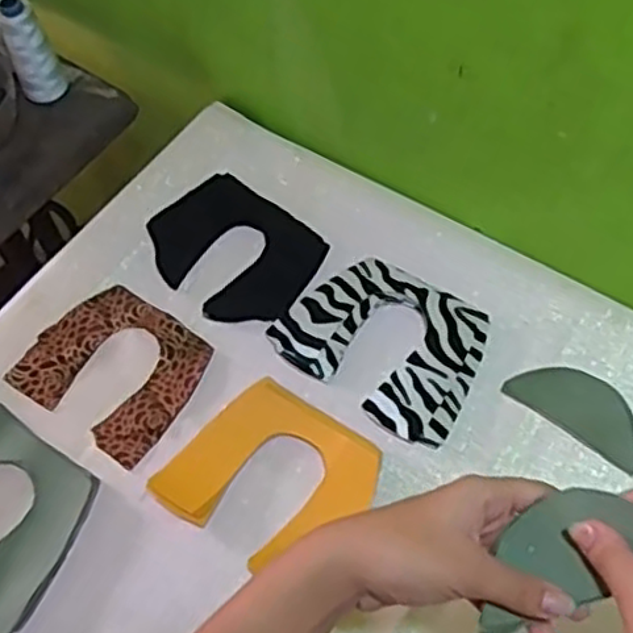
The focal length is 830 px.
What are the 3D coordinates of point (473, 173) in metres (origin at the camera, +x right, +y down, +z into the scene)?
(0.133, -0.122, 0.698)

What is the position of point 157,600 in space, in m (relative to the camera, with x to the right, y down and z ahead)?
(-0.116, 0.207, 0.611)

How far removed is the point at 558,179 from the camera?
25.31 inches

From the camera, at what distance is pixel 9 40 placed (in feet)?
2.642

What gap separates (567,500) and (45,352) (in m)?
0.457

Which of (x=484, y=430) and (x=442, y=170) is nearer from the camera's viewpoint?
(x=484, y=430)

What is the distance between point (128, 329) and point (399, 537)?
1.293 ft

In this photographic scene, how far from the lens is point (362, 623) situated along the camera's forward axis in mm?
587

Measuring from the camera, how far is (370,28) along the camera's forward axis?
2.148 ft

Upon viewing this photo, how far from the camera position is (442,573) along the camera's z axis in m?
0.385

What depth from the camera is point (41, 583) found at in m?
0.607

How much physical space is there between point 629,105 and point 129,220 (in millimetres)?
439

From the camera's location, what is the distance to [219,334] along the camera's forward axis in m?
0.707

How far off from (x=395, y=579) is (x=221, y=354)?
34.8 centimetres

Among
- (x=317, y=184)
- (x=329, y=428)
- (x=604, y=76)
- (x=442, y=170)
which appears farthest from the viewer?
(x=317, y=184)

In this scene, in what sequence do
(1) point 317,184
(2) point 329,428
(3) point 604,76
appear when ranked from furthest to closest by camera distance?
1. (1) point 317,184
2. (2) point 329,428
3. (3) point 604,76

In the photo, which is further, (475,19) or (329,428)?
(329,428)

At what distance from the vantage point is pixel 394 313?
701 mm

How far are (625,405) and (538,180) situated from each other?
0.190m

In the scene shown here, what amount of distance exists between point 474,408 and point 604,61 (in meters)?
0.277

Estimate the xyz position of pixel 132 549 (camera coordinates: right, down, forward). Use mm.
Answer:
(-137, 173, 622)

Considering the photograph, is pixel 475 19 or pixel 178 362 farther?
pixel 178 362

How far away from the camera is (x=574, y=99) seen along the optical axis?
57.5cm
